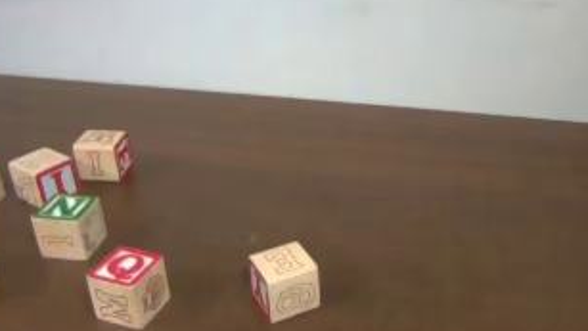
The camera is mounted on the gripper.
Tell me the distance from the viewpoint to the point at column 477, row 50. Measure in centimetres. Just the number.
58.0
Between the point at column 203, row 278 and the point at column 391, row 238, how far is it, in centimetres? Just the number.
12.7
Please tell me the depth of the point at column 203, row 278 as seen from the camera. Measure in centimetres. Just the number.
39.6
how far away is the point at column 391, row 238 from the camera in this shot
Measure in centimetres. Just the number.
42.7
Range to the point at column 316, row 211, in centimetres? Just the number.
46.1
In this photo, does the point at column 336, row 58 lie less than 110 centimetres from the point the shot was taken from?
yes
